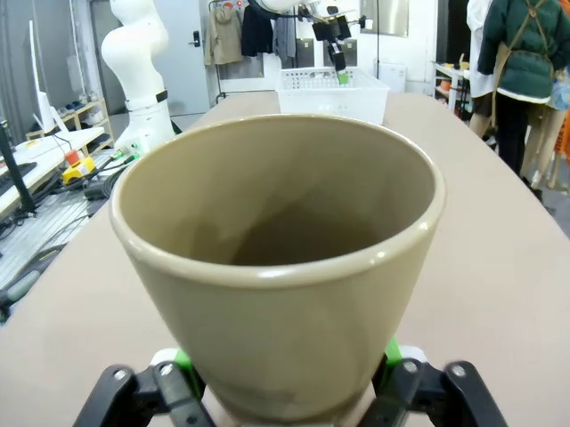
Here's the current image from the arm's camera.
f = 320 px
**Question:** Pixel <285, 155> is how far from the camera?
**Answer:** 0.117 m

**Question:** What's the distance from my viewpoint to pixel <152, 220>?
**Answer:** 0.091 m

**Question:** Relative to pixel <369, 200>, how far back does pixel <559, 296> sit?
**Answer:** 0.101 m

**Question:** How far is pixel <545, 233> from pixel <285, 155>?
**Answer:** 0.345 m

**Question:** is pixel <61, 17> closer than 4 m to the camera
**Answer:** Yep

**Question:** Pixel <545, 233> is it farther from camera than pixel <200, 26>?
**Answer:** Nope

